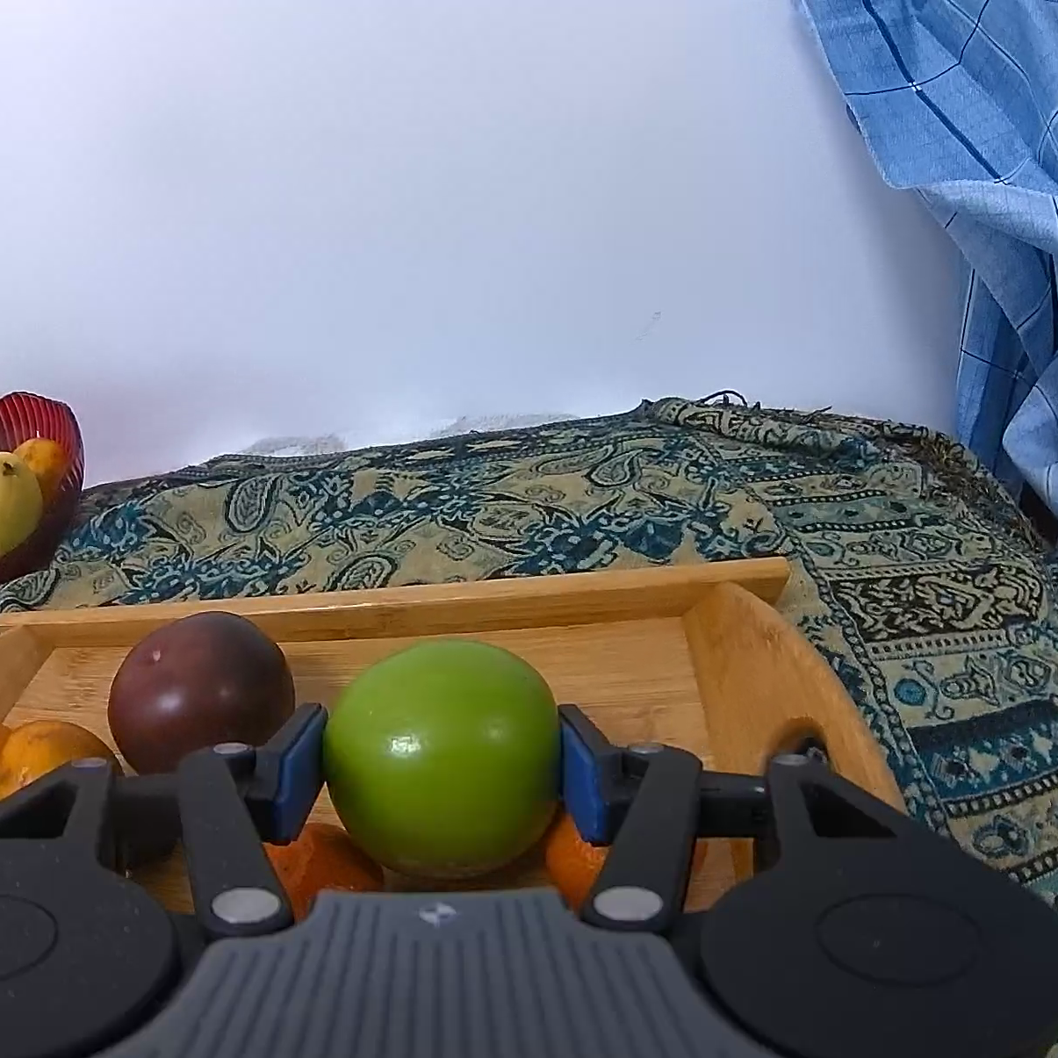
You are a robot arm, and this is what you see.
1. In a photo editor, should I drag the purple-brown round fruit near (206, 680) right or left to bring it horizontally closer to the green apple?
Right
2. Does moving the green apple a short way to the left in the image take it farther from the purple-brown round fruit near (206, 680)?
No
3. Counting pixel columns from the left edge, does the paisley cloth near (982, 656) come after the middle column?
Yes
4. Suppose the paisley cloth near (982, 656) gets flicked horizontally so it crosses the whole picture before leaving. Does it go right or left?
Left
